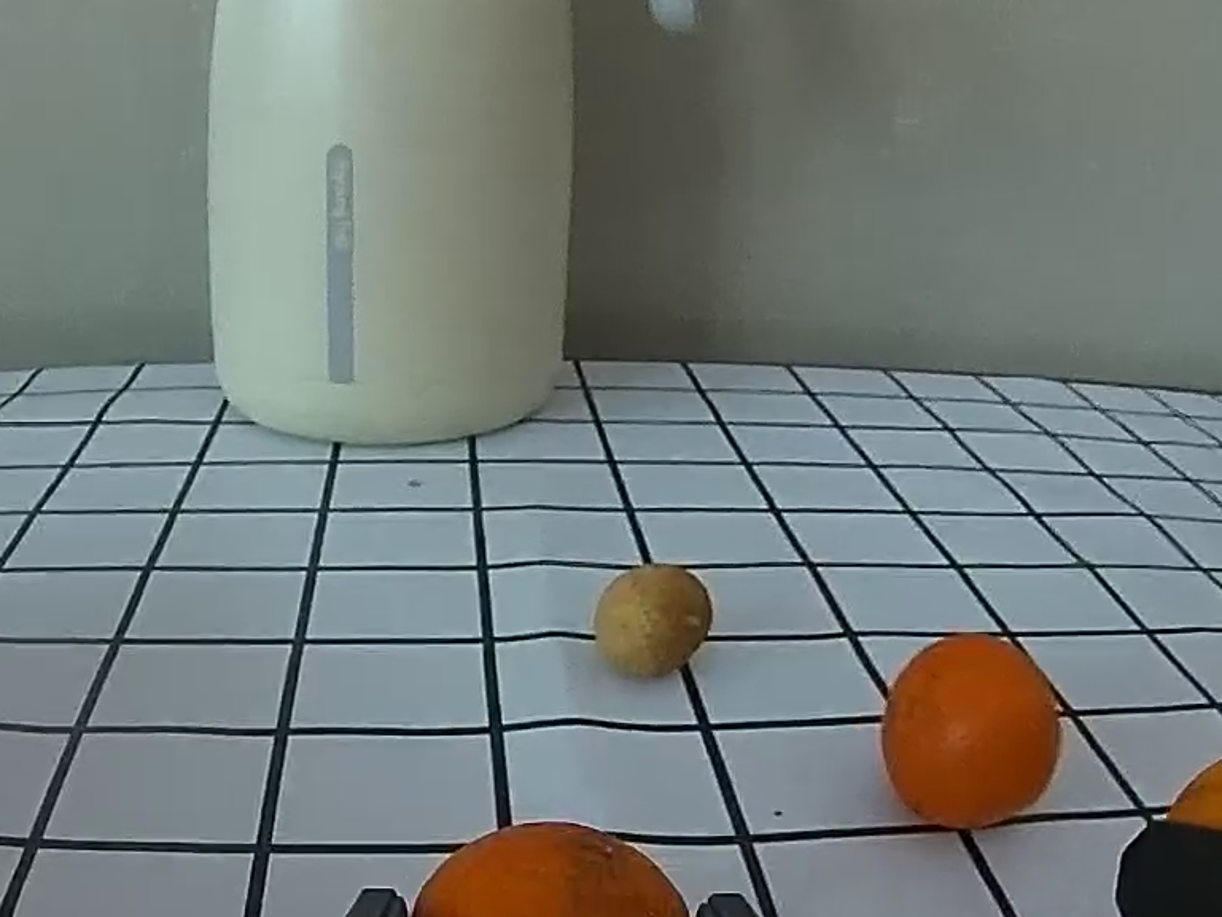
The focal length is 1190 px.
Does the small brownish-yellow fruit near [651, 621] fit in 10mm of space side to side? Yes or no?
no
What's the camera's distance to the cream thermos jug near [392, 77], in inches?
13.5in
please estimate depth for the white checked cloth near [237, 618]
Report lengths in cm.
29.6cm
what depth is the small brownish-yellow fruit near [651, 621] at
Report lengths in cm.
26.9cm
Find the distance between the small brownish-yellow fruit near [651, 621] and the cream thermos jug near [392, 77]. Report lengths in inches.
7.9in
